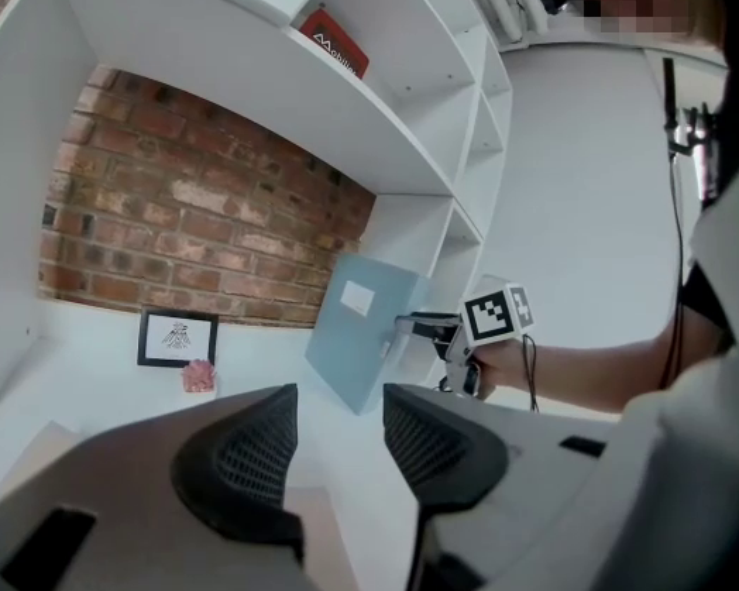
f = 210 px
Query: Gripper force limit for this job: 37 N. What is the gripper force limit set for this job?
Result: The gripper force limit is 37 N.
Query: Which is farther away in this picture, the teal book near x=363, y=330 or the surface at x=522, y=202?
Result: surface at x=522, y=202
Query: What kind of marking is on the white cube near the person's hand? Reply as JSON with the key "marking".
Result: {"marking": "black and white square fiducial marker"}
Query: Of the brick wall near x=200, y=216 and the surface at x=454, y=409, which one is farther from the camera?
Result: brick wall near x=200, y=216
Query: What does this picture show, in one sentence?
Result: A gripper's view of white shelving against a brick wall, with a framed picture, a small pink object and a person's arm using another gripper to hold a flat blue item.
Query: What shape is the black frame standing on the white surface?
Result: Rectangular
